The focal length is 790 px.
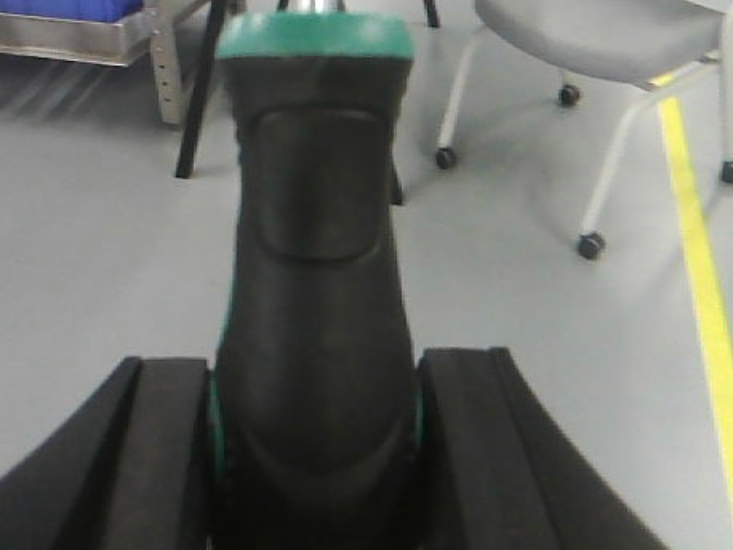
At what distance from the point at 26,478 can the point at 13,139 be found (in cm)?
222.3

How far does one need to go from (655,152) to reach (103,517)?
2184 millimetres

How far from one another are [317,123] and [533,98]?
7.580ft

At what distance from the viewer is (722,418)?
1.469 meters

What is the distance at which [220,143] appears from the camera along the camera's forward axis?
207.9 cm

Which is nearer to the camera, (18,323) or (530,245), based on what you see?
(18,323)

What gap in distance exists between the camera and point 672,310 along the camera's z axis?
65.40 inches

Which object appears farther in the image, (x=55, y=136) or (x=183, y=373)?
(x=55, y=136)

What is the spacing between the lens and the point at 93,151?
2040 mm

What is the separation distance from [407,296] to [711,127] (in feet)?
3.603

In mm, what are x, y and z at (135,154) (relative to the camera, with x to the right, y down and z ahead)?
(-607, -316, 2031)

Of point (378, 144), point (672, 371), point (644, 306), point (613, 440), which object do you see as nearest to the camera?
point (378, 144)

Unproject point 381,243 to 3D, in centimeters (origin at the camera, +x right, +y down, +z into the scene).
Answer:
(0.2, -0.4, 9.9)

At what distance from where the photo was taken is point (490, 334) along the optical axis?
1.587 m

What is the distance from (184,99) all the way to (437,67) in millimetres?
793

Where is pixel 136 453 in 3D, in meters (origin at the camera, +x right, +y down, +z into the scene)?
(-0.027, 0.021, 0.093)

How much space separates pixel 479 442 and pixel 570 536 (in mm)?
17

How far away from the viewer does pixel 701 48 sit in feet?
5.444

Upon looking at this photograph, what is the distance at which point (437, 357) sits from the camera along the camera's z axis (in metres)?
0.108

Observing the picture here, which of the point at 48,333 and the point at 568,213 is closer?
the point at 48,333

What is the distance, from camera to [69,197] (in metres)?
1.886

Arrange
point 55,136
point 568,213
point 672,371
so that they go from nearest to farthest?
point 672,371 < point 568,213 < point 55,136

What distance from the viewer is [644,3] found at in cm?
174.6
